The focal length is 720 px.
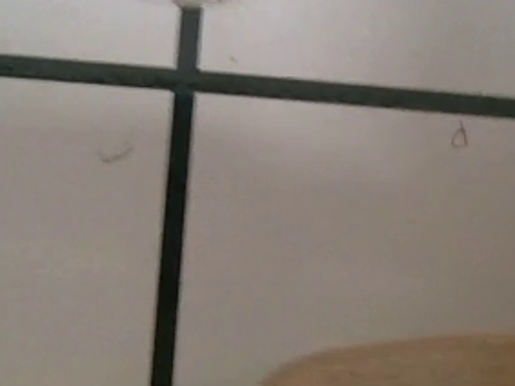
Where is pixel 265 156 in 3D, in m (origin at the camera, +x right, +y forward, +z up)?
(0.001, 0.121, 0.006)

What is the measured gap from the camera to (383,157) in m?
0.123

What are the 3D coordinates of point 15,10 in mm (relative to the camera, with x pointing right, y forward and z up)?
(-41, 121, 31)

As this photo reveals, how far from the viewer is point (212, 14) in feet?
0.405

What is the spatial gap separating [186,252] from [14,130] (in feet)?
0.114

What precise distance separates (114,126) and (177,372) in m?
0.042

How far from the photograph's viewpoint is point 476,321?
0.393 ft

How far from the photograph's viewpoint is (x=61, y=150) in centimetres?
11.9

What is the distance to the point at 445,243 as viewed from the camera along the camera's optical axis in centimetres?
12.2

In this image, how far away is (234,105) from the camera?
0.400 feet

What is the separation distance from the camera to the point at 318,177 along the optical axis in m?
0.121

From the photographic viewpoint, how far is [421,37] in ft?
0.411

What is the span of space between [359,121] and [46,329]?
6.2 cm

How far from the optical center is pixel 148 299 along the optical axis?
118mm

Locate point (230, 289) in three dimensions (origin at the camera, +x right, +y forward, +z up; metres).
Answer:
(-0.004, 0.119, -0.016)

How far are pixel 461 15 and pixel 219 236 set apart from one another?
2.27 inches

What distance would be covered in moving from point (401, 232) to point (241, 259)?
27mm
